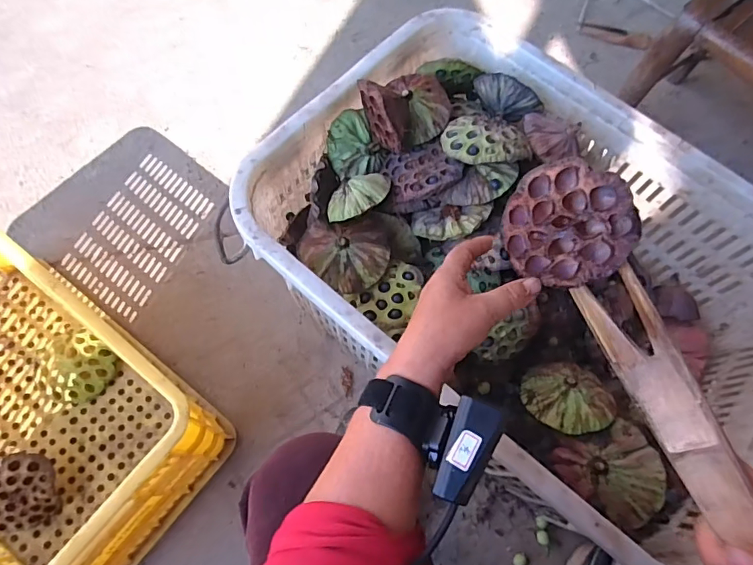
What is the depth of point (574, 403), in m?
0.643
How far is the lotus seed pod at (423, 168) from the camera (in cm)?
66.2
